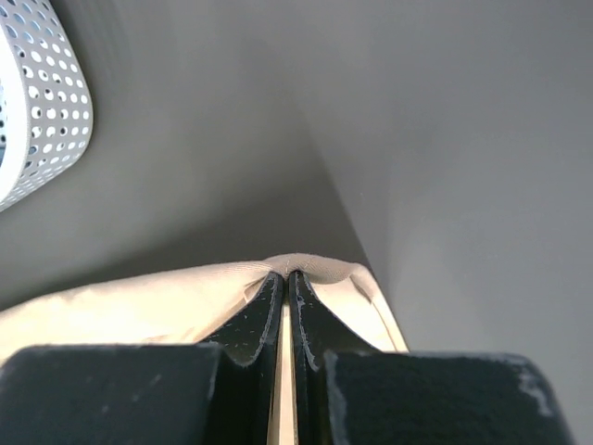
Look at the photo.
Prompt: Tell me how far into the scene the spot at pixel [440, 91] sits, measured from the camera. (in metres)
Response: It's about 0.224 metres away.

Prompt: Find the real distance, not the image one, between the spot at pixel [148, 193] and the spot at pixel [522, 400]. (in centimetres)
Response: It's about 29.4 centimetres.

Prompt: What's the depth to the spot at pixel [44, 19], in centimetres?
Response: It's about 24.4 centimetres away.

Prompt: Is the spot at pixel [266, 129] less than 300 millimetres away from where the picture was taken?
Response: Yes

